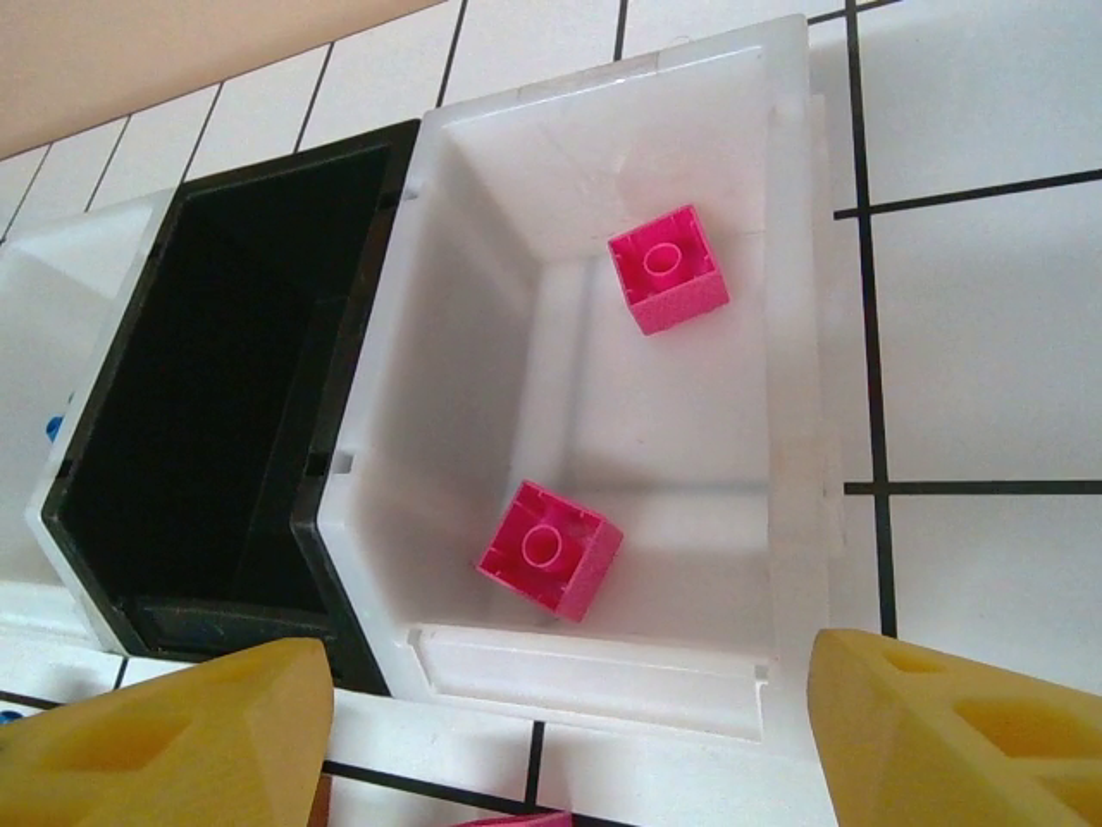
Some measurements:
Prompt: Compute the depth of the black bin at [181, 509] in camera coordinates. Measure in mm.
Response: 259 mm

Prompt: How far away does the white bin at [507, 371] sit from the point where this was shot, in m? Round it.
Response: 0.25 m

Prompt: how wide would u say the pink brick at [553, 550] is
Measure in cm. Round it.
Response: 4 cm

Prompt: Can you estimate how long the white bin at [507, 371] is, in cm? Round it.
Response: 18 cm

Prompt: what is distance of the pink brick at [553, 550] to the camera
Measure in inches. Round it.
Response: 8 in

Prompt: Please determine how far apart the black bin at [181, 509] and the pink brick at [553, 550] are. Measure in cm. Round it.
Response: 15 cm

